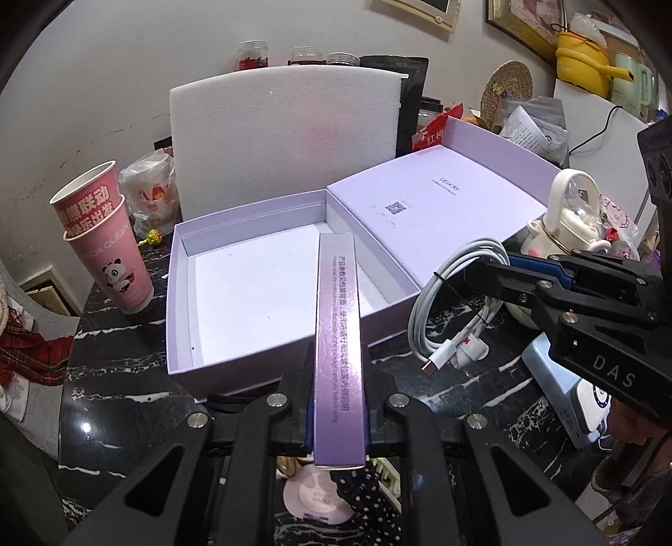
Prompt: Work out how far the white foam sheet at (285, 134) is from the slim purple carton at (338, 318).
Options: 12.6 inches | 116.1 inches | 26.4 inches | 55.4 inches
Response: 12.6 inches

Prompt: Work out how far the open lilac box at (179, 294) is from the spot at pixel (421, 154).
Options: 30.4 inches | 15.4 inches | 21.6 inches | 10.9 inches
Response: 15.4 inches

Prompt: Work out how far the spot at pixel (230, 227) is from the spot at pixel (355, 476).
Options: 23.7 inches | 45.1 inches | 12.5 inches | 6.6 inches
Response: 12.5 inches

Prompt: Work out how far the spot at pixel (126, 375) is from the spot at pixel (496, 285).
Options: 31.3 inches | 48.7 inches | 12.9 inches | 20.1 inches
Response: 12.9 inches

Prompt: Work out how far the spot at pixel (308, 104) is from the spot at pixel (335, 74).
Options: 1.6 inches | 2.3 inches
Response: 2.3 inches

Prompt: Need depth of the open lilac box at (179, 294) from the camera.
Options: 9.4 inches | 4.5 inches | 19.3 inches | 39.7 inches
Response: 9.4 inches

